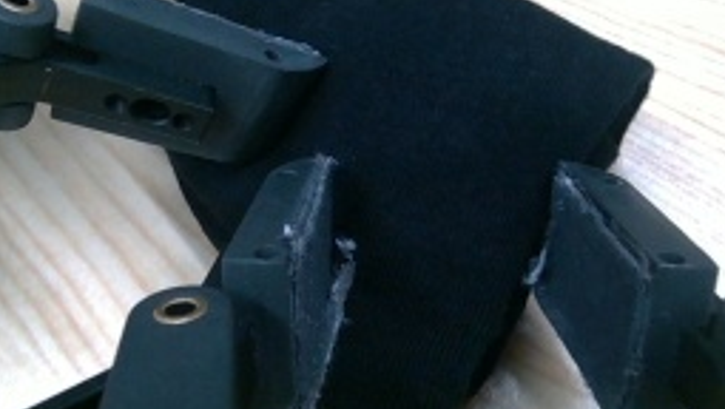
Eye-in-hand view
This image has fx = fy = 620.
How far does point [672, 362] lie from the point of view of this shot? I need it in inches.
Depth: 2.7 inches.
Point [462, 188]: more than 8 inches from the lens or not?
Nope
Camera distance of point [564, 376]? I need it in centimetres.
Maybe 10.9 centimetres.
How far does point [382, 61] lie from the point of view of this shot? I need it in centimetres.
Roughly 10.1 centimetres from the viewpoint.
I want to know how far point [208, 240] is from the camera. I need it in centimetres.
Maybe 13.4 centimetres.
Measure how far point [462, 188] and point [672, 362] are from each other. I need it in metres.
It's about 0.037 metres.
